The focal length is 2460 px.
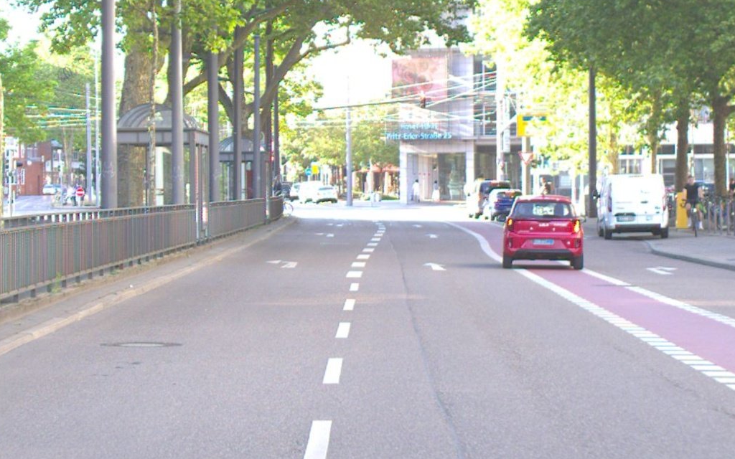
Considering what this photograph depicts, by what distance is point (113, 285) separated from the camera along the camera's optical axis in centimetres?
3297

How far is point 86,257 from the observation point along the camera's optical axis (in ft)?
104

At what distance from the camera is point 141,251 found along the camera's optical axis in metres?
38.4

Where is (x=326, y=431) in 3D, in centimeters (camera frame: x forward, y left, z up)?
(1503, 25, -122)

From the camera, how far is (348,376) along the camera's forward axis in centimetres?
1945

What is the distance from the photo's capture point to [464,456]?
45.2 feet

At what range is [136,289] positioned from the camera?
33380mm

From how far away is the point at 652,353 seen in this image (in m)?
22.8

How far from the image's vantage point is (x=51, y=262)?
28331mm

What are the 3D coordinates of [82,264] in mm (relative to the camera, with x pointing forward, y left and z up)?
(31193, 3626, -439)

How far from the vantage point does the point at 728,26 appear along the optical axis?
3087 inches
